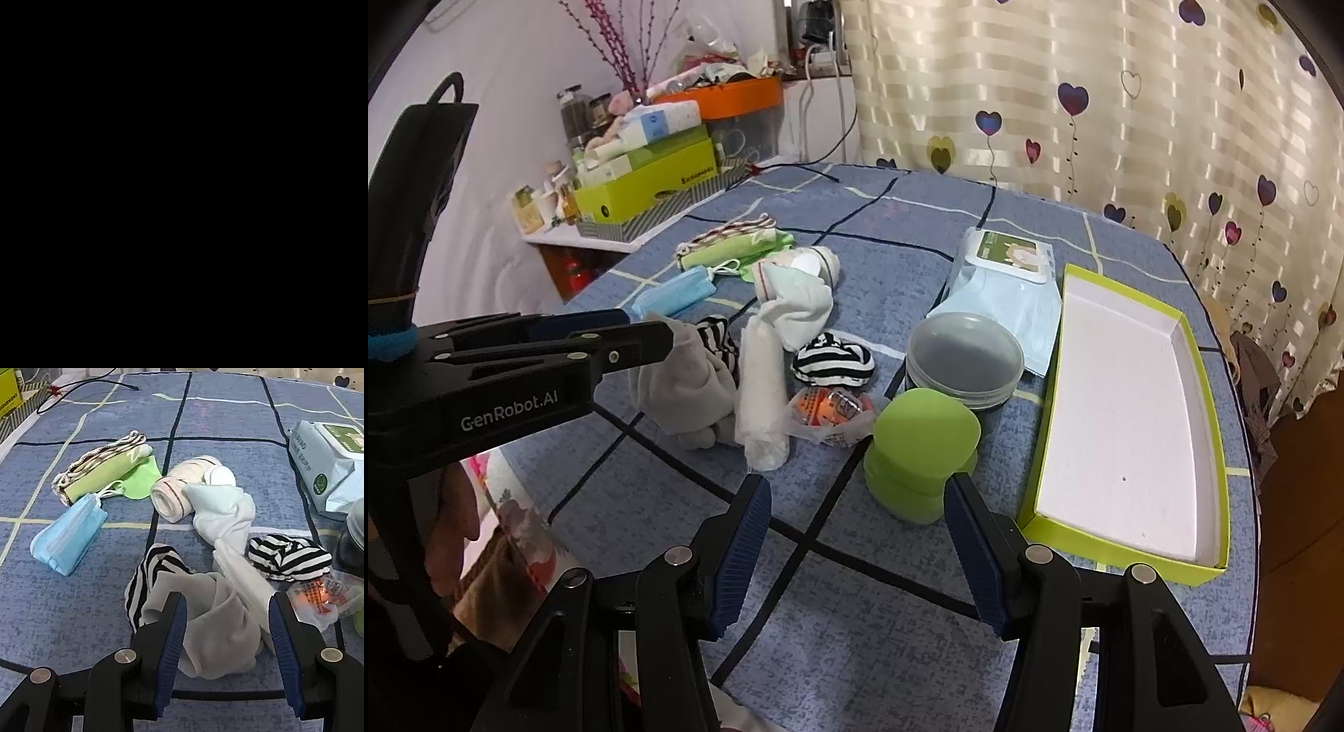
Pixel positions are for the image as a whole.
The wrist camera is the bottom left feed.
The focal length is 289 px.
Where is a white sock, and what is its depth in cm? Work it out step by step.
Position in the image: (227, 521)
Opposite edges: (208, 543), (224, 484)
Size in the image = √((224 − 208)² + (543 − 484)²) = 61 px
Physical size ≈ 5.2 cm
Distance from the camera = focal length × physical size ÷ size in the image = 289 × 5.2 ÷ 61 = 24.6 cm
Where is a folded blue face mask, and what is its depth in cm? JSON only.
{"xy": [68, 536], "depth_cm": 23.1}
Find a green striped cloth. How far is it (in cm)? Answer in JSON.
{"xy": [105, 469], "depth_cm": 27.9}
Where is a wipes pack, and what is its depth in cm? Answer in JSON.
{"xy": [339, 468], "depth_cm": 27.9}
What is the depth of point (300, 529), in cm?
29.1
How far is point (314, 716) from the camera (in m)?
0.065
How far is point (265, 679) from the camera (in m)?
0.190
